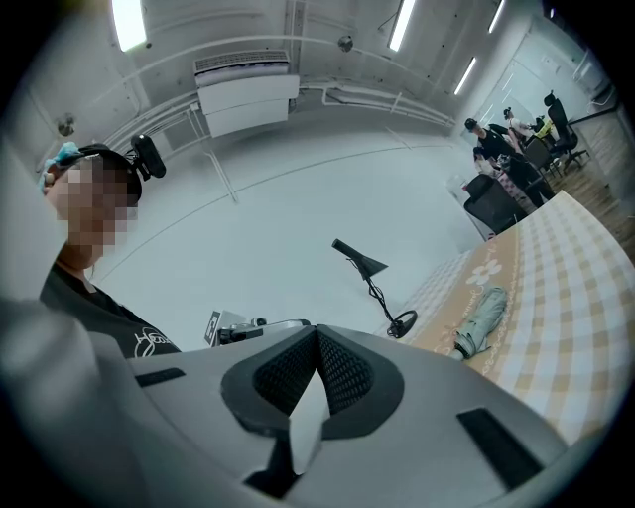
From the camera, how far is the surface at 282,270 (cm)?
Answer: 93.0 cm.
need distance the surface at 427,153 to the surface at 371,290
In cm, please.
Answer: 292.1 cm.
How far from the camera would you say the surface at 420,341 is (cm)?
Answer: 42.6 cm.
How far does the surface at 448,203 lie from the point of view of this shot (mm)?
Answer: 1520 mm.
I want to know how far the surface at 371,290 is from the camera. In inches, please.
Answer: 25.6 in.
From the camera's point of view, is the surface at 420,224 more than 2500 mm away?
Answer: Nope.
